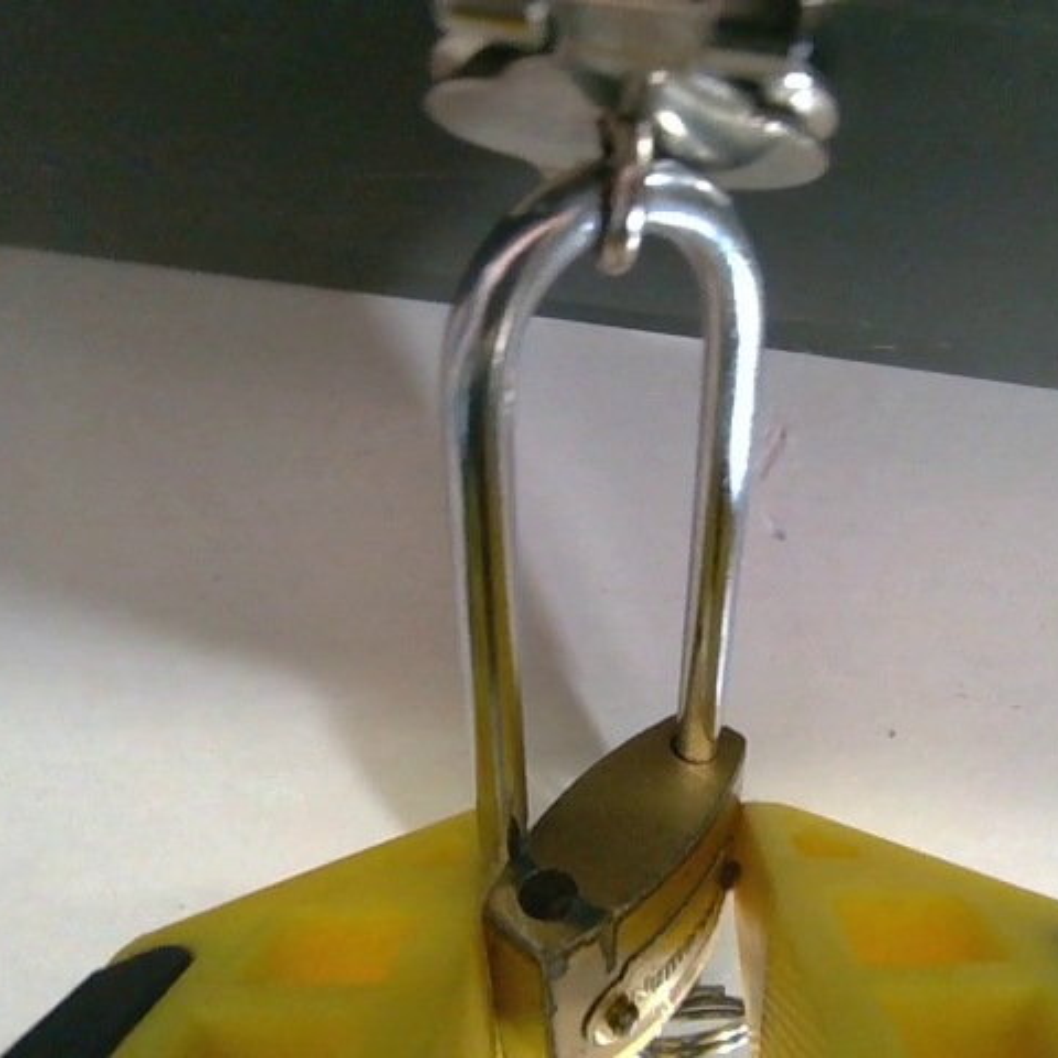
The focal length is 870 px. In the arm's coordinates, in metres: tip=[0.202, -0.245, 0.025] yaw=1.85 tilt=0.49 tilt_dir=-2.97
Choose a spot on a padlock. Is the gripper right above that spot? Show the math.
Padlock: at (622, 849)
Spot straight below the gripper: (626, 850)
Error right in the picture ≈ -0.001 m
Error up in the picture ≈ 0.004 m
Picture right, in the arm's axes = (cos(yaw), sin(yaw)) = (cos(1.85), sin(1.85)) = (-0.276, 0.961)
Picture up, in the arm's axes = (-sin(yaw), cos(yaw)) = (-0.961, -0.276)
Move = error right * picture right + error up * picture up = -0.001 * (-0.276, 0.961) + 0.004 * (-0.961, -0.276) = (-0.004, -0.002) m
Target = tip + move = (0.202, -0.245) + (-0.004, -0.002) = (0.198, -0.247) m
Distance to move = sqrt((-0.004)^2 + (-0.002)^2) = 0.004 m
Lined up (within 0.02 m)? 0.004 < 0.02, so yes
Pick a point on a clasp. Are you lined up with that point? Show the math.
Clasp: at (622, 89)
Spot straight below the gripper: (626, 850)
Error right in the picture ≈ -0.001 m
Error up in the picture ≈ 0.057 m
Picture right, in the arm's axes = (cos(yaw), sin(yaw)) = (cos(1.85), sin(1.85)) = (-0.276, 0.961)
Picture up, in the arm's axes = (-sin(yaw), cos(yaw)) = (-0.961, -0.276)
Move = error right * picture right + error up * picture up = -0.001 * (-0.276, 0.961) + 0.057 * (-0.961, -0.276) = (-0.055, -0.017) m
Target = tip + move = (0.202, -0.245) + (-0.055, -0.017) = (0.147, -0.262) m
Distance to move = sqrt((-0.055)^2 + (-0.017)^2) = 0.058 m
Lined up (within 0.02 m)? 0.058 >= 0.02, so no
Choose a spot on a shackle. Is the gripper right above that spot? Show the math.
Shackle: at (483, 508)
Spot straight below the gripper: (626, 850)
Error right in the picture ≈ -0.012 m
Error up in the picture ≈ 0.036 m
Picture right, in the arm's axes = (cos(yaw), sin(yaw)) = (cos(1.85), sin(1.85)) = (-0.276, 0.961)
Picture up, in the arm's axes = (-sin(yaw), cos(yaw)) = (-0.961, -0.276)
Move = error right * picture right + error up * picture up = -0.012 * (-0.276, 0.961) + 0.036 * (-0.961, -0.276) = (-0.031, -0.021) m
Target = tip + move = (0.202, -0.245) + (-0.031, -0.021) = (0.171, -0.266) m
Distance to move = sqrt((-0.031)^2 + (-0.021)^2) = 0.037 m
Lined up (within 0.02 m)? 0.037 >= 0.02, so no
